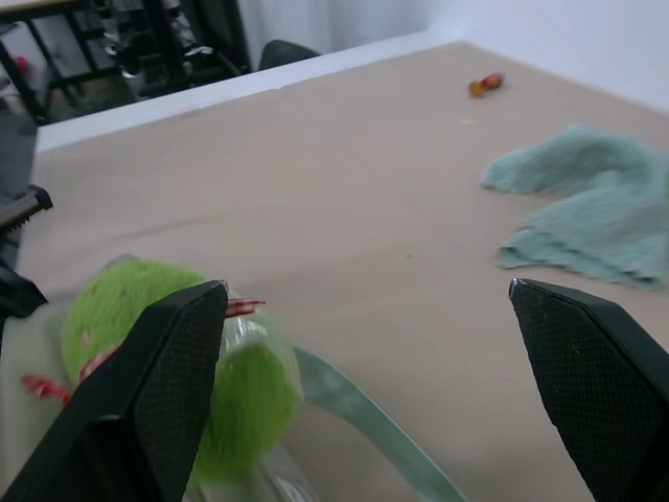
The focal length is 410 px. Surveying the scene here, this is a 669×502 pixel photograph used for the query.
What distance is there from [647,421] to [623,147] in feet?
1.232

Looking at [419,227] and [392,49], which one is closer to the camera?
[419,227]

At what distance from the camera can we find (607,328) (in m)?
0.070

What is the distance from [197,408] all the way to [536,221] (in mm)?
343

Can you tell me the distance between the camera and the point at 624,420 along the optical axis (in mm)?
65

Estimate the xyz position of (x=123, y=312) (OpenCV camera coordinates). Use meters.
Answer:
(-0.070, 0.021, 0.140)

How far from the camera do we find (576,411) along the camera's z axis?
7.6 centimetres

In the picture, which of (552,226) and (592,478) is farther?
(552,226)

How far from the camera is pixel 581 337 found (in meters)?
0.075

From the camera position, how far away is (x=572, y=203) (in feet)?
1.123

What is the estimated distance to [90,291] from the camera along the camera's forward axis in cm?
14.9

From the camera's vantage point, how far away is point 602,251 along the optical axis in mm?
327

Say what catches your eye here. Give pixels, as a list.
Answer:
- plush (249, 400)

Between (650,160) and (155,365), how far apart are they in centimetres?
40.6

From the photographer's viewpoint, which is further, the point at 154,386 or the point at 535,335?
the point at 535,335

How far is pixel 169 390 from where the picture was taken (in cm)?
6.7

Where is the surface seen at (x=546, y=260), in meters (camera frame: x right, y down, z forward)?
(0.178, 0.008, 0.339)

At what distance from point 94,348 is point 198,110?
24.47 inches
